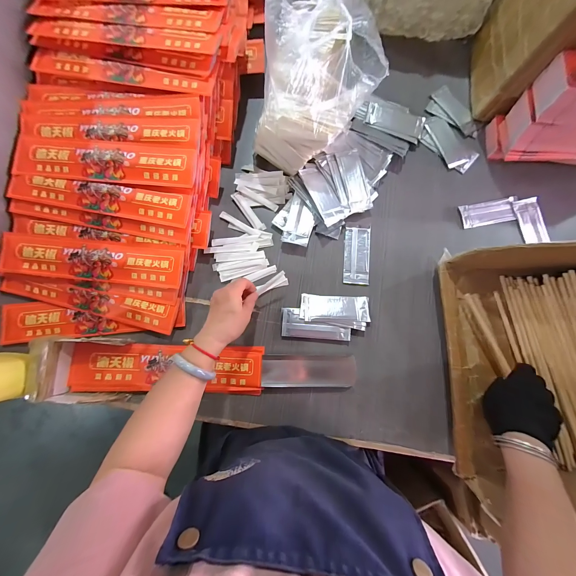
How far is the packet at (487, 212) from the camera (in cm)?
49.6
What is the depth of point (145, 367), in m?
0.433
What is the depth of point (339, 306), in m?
0.463
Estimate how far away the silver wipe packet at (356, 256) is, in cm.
48.7
